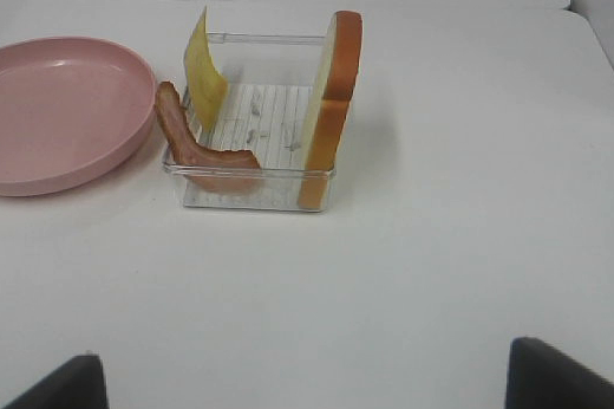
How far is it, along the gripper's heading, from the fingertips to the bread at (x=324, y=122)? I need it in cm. 30.5 cm in the pointing direction.
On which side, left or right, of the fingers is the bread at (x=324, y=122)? Easy: right.
